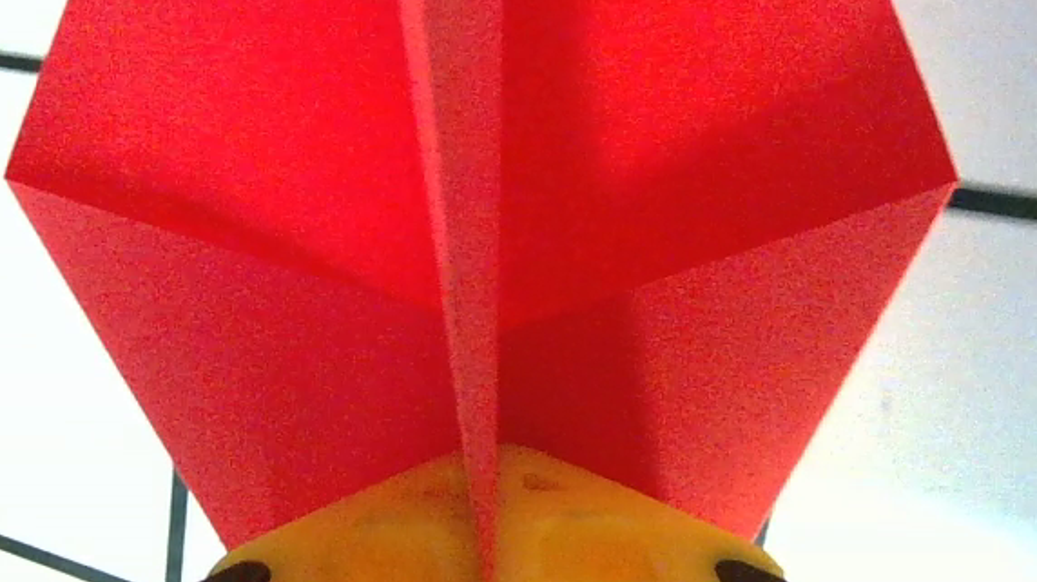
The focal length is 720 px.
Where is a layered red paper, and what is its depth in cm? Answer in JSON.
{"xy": [582, 153], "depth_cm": 6.5}
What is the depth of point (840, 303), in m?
0.069
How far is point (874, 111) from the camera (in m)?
0.064
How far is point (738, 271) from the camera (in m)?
0.065
